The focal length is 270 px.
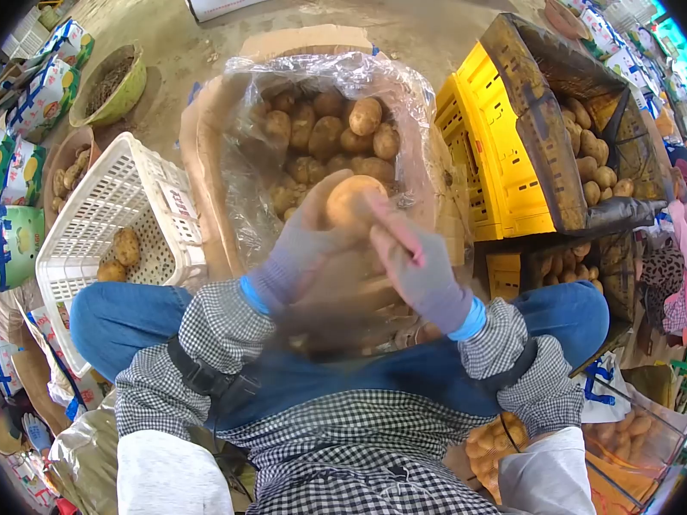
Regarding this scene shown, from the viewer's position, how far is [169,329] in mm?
267

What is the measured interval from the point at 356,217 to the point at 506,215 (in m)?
0.369

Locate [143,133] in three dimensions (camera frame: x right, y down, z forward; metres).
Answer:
(-0.714, -0.442, 0.659)

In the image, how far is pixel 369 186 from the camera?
25.5 centimetres

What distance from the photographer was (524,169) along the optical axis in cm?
37.8

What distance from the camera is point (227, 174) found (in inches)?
17.94

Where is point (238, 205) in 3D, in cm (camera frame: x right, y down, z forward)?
(-19.1, -9.5, 44.9)

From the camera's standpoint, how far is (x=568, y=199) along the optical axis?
0.887ft

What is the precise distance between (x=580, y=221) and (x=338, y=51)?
51.2cm

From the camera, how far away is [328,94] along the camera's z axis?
53.5 cm

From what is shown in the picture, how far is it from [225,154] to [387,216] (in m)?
0.376

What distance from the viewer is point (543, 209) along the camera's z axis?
34.9cm

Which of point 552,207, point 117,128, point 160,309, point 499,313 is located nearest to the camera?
point 499,313

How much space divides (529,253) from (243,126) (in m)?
0.675

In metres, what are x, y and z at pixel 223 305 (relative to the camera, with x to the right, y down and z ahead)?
(-0.118, 0.047, 0.240)

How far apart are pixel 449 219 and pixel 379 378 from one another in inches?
12.00

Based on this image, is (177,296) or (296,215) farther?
(177,296)

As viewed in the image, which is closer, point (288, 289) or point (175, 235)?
point (288, 289)

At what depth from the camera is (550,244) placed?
1.485ft

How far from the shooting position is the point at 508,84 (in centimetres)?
32.5

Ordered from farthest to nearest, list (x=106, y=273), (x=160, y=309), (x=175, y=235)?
(x=106, y=273) → (x=175, y=235) → (x=160, y=309)

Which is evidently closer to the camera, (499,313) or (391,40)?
(499,313)

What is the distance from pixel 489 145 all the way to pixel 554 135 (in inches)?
7.57
